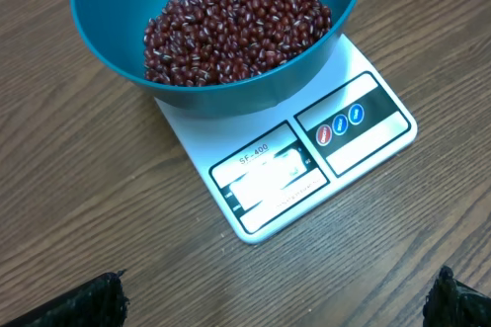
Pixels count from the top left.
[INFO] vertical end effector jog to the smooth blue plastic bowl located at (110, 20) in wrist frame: up by 0.074 metres
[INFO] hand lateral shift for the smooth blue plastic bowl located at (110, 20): left by 0.109 metres
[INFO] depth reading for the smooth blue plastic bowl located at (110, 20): 0.203 metres
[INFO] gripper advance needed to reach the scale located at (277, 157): 0.142 metres
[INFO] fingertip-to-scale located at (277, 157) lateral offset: left by 0.003 metres
